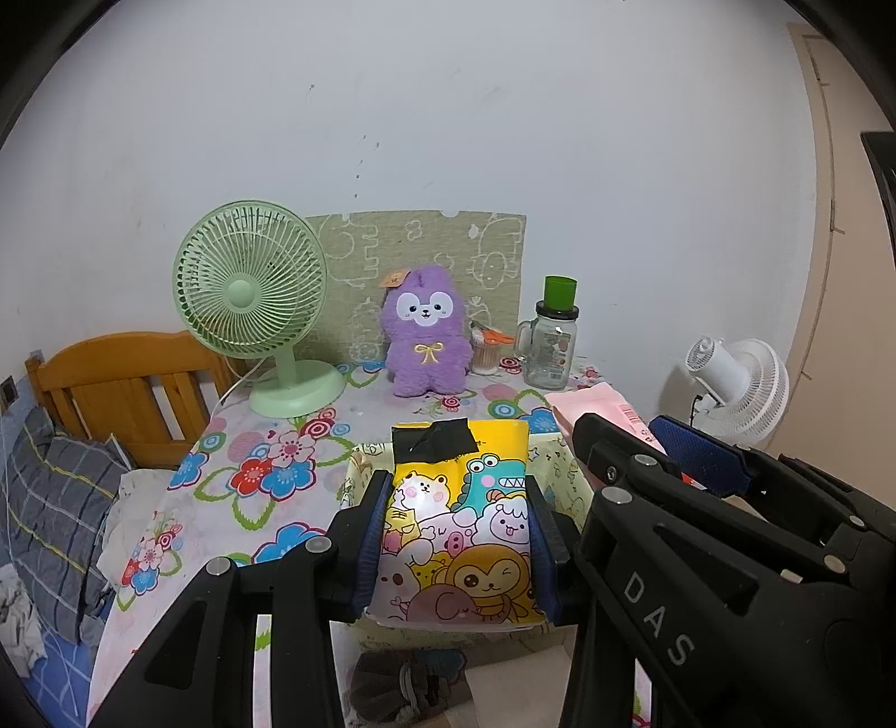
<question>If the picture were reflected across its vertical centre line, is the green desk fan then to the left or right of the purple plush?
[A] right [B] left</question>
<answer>[A]</answer>
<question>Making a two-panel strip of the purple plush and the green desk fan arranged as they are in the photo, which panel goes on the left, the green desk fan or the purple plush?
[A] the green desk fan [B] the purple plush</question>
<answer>[A]</answer>
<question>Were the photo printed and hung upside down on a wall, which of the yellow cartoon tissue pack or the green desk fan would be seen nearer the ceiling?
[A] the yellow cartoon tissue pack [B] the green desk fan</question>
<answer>[A]</answer>
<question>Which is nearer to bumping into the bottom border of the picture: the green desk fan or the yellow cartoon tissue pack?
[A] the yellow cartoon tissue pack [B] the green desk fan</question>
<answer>[A]</answer>
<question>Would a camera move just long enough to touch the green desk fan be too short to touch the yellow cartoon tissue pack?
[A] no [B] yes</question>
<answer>[A]</answer>
